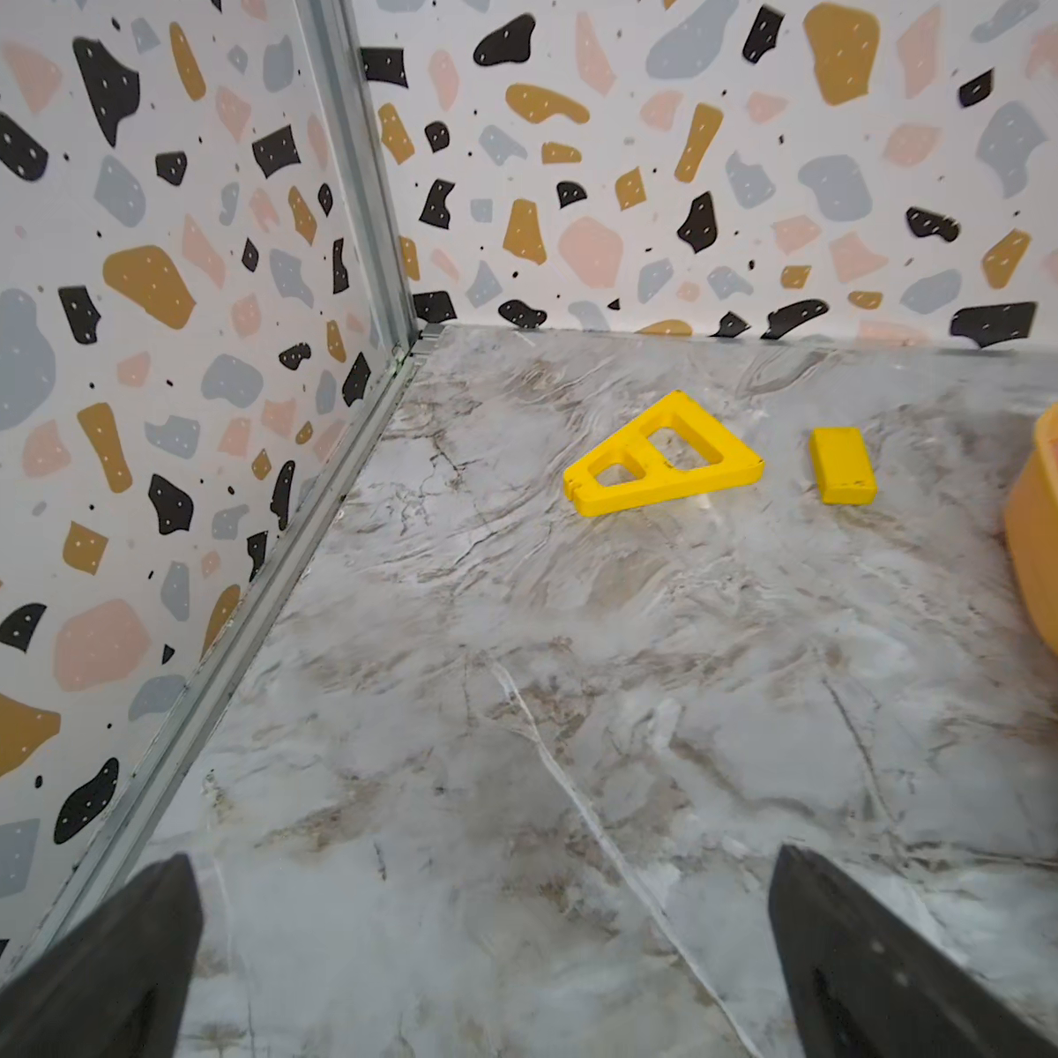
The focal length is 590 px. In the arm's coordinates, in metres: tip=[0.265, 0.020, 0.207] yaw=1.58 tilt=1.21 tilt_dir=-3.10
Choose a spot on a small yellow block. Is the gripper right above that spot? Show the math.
Small yellow block: at (838, 446)
Going straight down, the gripper lands at: (528, 1032)
Gap right in the picture ≈ 0.228 m
Gap up in the picture ≈ 0.292 m
Picture right, in the arm's axes = (cos(yaw), sin(yaw)) = (cos(1.58), sin(1.58)) = (-0.009, 1.000)
Picture up, in the arm's axes = (-sin(yaw), cos(yaw)) = (-1.000, -0.009)
Move = gap right × picture right + gap up × picture up = 0.228 × (-0.009, 1.000) + 0.292 × (-1.000, -0.009) = (-0.294, 0.225) m
Target = tip + move = (0.265, 0.020) + (-0.294, 0.225) = (-0.029, 0.245) m
Distance to move = √((-0.294)² + 0.225²) = 0.370 m
Lined up (within 0.02 m)? 0.370 ≥ 0.02, so no
